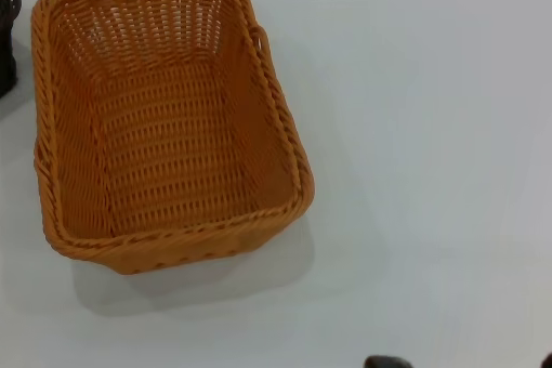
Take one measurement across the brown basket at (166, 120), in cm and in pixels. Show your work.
Actual span ≈ 19.8 cm
Edge pixels: (37, 137), (282, 94)
Span in pixels = √((282 − 37)² + (137 − 94)²) = 249 px
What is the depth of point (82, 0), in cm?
61.9
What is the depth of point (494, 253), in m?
0.534
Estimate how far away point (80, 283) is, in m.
0.542
